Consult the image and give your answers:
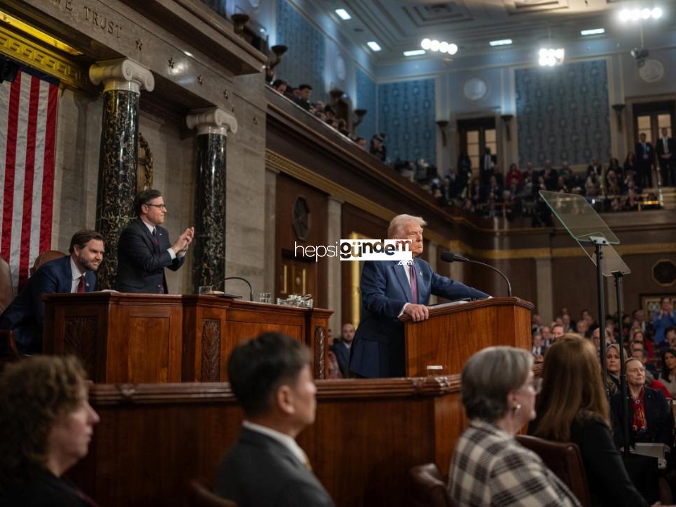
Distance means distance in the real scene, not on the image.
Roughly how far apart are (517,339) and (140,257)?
238cm

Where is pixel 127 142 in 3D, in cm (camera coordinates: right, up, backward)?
(-192, 101, -690)

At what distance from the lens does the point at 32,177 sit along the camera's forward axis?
21.8 feet

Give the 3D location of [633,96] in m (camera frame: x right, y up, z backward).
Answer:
(7.66, 4.07, -19.42)

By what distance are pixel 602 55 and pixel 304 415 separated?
2003cm

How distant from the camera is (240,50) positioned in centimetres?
833

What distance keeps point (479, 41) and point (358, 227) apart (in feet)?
32.7

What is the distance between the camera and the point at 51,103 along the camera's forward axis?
22.4 ft

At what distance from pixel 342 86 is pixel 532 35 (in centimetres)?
561

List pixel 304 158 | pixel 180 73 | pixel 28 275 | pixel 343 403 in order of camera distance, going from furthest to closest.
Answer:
pixel 304 158
pixel 180 73
pixel 28 275
pixel 343 403

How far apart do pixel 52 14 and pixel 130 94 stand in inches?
43.9

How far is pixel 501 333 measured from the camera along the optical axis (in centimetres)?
379

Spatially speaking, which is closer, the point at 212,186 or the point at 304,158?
the point at 212,186

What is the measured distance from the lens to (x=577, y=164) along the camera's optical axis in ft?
64.4

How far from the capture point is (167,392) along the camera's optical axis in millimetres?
2512

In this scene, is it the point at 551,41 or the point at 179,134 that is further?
the point at 551,41

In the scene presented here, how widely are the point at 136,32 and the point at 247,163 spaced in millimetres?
2158

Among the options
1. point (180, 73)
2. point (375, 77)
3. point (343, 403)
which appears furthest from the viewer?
point (375, 77)

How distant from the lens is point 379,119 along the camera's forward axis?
2092cm

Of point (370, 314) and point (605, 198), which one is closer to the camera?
point (370, 314)

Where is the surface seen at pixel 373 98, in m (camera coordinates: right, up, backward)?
(0.98, 4.26, -20.70)

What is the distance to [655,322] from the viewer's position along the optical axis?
12727mm

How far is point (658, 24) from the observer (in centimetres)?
1921
